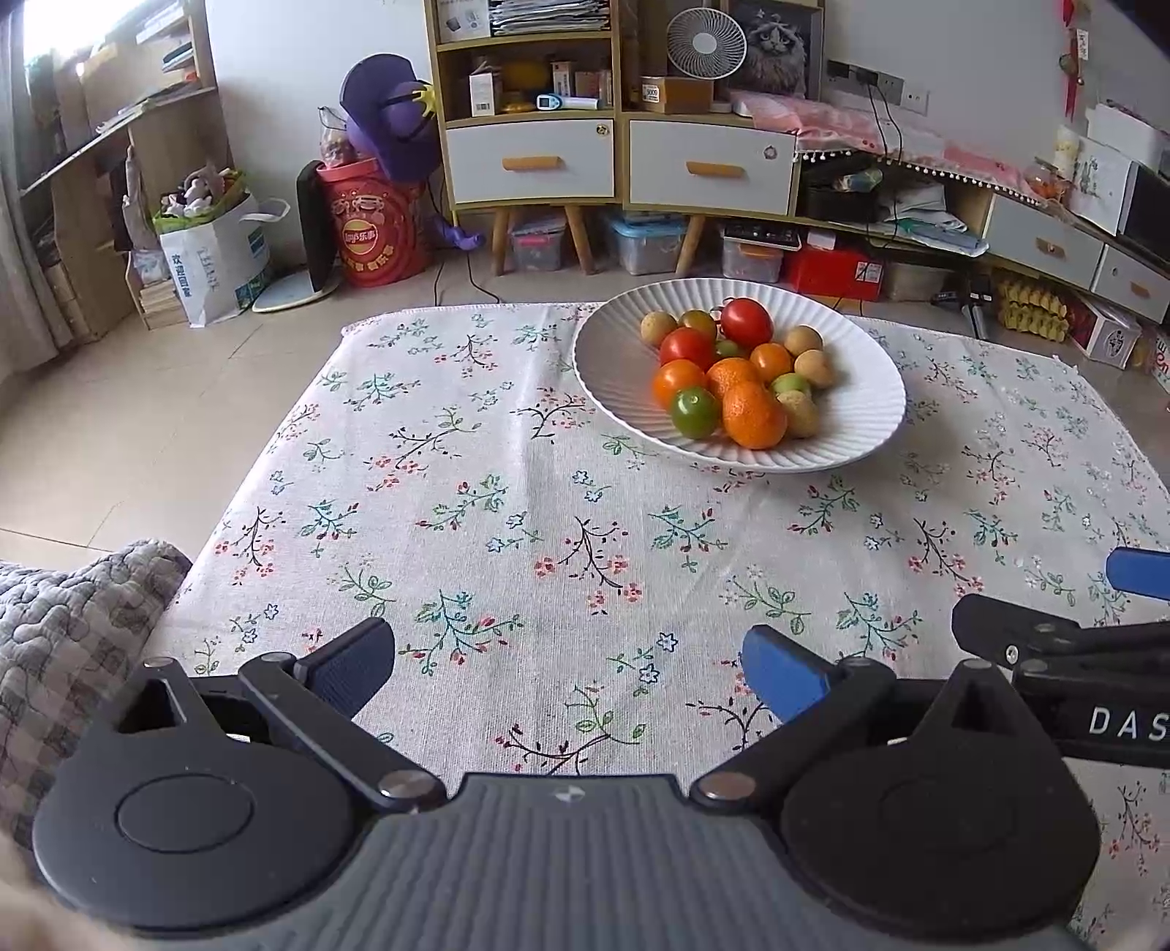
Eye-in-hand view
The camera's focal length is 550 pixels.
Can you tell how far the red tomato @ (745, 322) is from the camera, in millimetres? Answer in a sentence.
The camera sees the red tomato @ (745, 322) at a depth of 330 mm.
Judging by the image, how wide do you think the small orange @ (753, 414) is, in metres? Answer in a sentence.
The real-world width of the small orange @ (753, 414) is close to 0.036 m.
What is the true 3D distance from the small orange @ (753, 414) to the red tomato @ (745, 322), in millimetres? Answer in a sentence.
The real-world distance between the small orange @ (753, 414) and the red tomato @ (745, 322) is approximately 108 mm.
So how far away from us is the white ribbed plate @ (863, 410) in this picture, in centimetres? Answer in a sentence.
The distance between the lens and the white ribbed plate @ (863, 410) is 28.2 cm.
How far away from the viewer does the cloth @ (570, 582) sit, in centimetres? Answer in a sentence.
The cloth @ (570, 582) has a depth from the camera of 25.4 cm.
